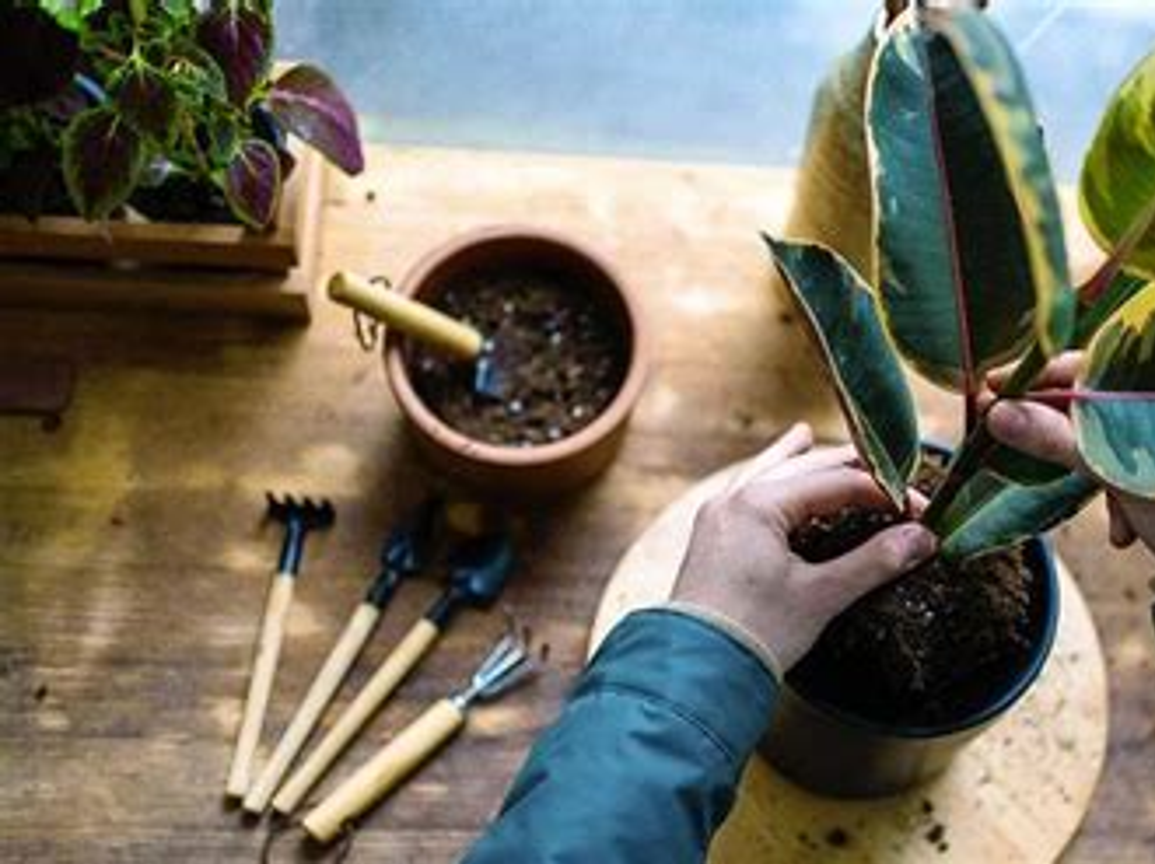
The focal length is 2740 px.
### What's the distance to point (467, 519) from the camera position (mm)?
Depth: 1525 millimeters.

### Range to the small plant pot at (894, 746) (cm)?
About 135.5 centimeters from the camera.

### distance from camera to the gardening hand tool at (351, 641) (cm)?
Its depth is about 148.3 centimeters.

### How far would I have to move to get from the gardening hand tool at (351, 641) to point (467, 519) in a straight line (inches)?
Estimated: 3.8 inches.

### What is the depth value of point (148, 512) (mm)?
Depth: 1509 millimeters.

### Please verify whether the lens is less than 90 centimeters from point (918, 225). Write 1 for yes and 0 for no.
0

